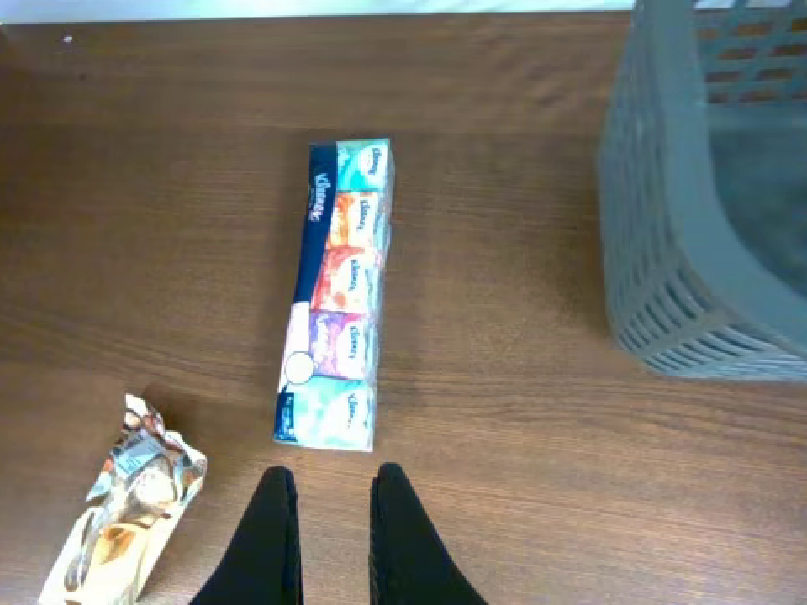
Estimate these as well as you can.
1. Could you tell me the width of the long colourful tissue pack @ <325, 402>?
around 7.1 cm
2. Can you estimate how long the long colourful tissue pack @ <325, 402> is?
around 26.5 cm
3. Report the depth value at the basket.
around 45.5 cm
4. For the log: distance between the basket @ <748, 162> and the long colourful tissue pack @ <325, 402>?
around 40.6 cm
